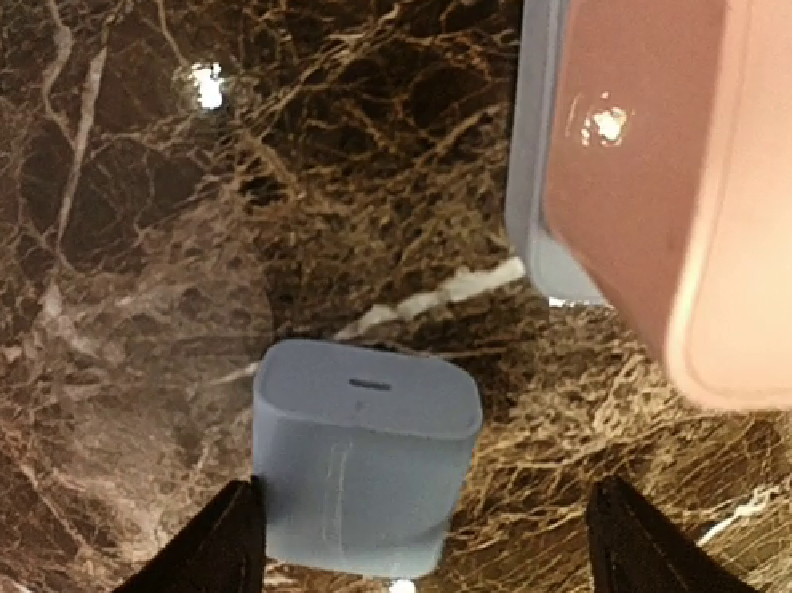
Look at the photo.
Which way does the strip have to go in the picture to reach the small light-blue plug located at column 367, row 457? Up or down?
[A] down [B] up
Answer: [A]
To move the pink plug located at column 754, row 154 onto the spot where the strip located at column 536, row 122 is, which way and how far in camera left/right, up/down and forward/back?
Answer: left 6 millimeters / up 10 millimeters / forward 45 millimeters
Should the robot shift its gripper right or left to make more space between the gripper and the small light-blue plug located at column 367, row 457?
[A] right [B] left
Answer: [A]
